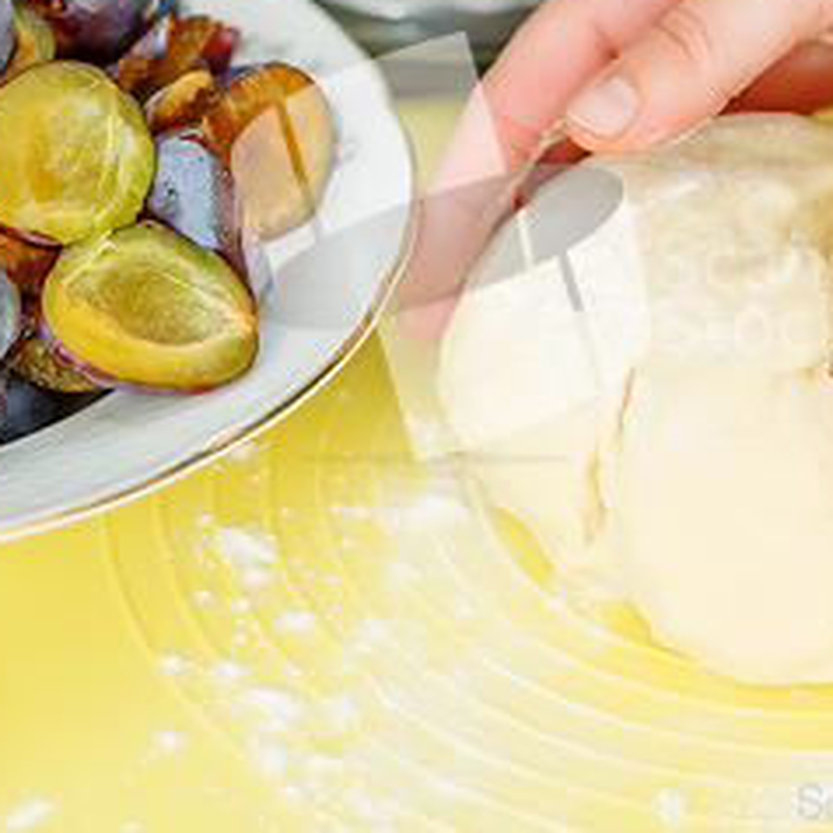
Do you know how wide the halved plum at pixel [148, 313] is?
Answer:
3.5 cm
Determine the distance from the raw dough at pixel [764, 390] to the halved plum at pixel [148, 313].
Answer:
14.2 cm
